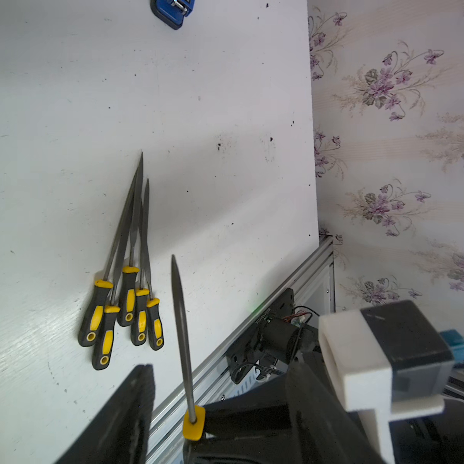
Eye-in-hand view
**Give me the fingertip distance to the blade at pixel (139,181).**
0.232 meters.

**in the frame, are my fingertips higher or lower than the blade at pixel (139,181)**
Lower.

